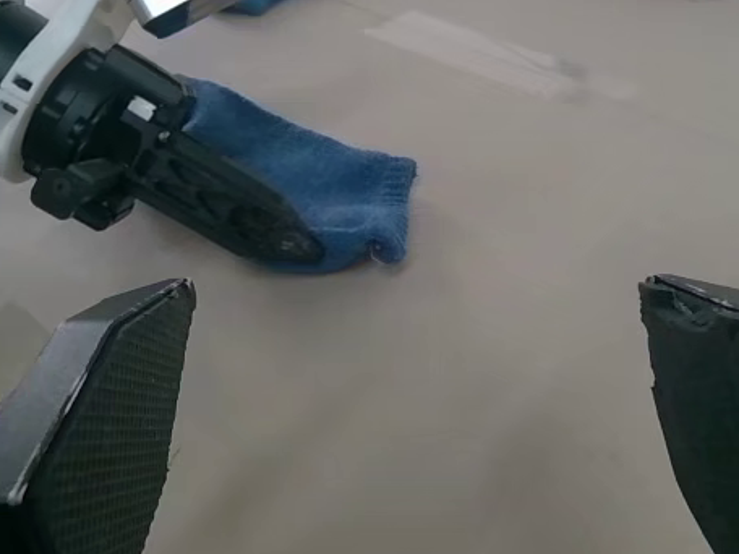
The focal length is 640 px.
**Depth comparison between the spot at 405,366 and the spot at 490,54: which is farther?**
the spot at 490,54

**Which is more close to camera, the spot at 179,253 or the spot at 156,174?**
the spot at 156,174

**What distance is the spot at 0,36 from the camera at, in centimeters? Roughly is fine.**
21 cm

